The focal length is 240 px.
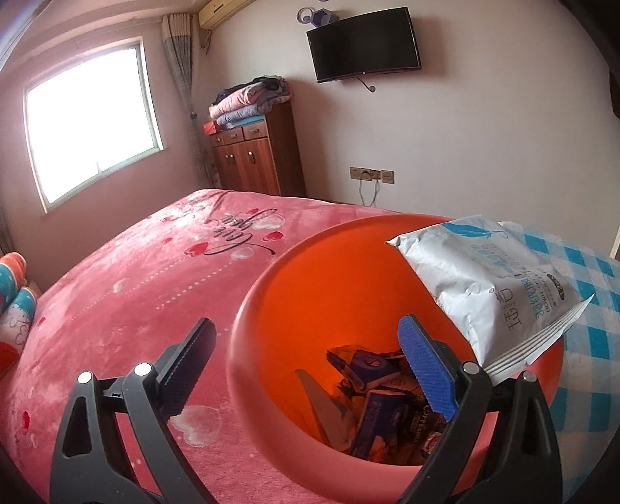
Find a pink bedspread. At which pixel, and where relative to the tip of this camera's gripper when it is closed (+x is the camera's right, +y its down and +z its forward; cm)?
(136, 295), offset (-50.1, 8.9, 43.2)

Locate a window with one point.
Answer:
[89,120]

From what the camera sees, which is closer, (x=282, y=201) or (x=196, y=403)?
(x=196, y=403)

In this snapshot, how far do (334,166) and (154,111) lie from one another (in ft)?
6.146

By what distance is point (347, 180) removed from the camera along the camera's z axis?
174.3cm

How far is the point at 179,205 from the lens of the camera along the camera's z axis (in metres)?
1.262

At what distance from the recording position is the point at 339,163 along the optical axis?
170.4cm

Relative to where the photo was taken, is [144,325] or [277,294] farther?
[144,325]

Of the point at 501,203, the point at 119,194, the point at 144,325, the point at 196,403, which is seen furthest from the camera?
the point at 119,194

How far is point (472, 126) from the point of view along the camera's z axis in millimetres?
949

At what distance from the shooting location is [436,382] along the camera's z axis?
0.068 meters

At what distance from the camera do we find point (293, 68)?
4.679 ft

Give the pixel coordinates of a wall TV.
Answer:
[364, 43]

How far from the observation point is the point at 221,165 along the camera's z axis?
7.091 feet

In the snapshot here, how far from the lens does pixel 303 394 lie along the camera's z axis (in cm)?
18.4

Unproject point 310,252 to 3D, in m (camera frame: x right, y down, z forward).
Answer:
(0.003, -0.001, 0.202)

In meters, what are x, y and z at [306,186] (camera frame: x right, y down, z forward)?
(-0.001, -0.592, 2.050)

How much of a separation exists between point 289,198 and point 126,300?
2.273 ft

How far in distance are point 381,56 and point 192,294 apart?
58.65 inches

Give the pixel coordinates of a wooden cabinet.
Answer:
(252, 155)

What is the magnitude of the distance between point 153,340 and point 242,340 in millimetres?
443

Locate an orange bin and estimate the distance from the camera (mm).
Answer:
[271,341], 156 mm
